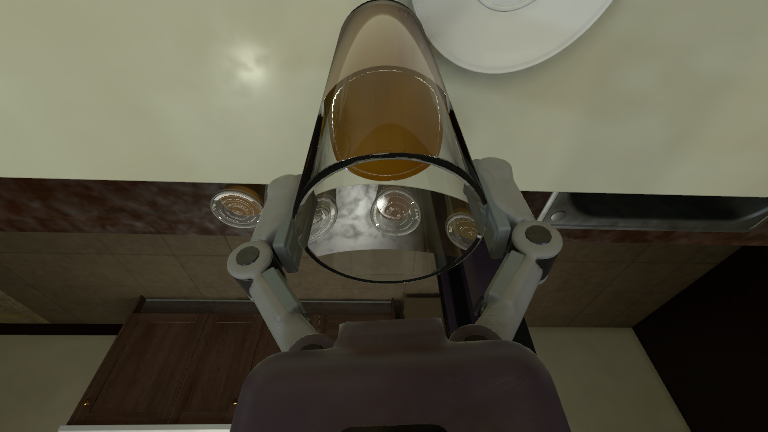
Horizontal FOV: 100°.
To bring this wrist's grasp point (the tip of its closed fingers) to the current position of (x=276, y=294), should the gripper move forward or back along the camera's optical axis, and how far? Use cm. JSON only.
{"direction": "back", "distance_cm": 3.6}

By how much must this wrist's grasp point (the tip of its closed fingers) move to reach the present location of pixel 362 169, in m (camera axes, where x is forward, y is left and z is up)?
(0.041, 0.012, 0.013)

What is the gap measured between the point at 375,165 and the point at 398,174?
0.042ft

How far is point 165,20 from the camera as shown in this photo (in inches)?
9.71

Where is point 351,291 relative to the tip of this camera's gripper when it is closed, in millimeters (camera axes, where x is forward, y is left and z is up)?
(2420, 258, -606)

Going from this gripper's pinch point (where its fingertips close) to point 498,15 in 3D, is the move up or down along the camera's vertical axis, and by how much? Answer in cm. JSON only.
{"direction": "up", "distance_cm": 14.0}

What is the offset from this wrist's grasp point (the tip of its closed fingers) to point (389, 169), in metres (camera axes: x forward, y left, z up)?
(0.041, -0.001, 0.013)

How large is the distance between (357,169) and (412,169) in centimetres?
2.7

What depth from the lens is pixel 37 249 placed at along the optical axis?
2.098m

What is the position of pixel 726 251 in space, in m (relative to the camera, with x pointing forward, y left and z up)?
(2.241, -2.385, -0.247)

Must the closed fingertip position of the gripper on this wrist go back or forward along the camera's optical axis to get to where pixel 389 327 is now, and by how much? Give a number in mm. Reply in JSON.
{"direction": "back", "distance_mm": 54}

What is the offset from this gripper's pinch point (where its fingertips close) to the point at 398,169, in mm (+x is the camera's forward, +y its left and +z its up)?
(41, -6, 13)

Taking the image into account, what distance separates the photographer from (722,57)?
0.897 ft

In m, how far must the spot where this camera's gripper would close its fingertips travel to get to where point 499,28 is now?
0.202

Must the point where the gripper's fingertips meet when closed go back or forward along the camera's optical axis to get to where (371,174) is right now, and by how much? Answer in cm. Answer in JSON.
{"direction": "forward", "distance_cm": 4.3}

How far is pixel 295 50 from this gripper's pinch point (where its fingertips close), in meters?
0.205

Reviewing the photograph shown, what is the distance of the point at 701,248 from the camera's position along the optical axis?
2.211m

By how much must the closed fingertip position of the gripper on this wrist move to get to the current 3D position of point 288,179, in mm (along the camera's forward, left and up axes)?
(-5, 36, 3)

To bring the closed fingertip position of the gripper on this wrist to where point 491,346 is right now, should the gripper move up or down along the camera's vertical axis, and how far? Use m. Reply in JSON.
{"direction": "down", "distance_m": 0.034}
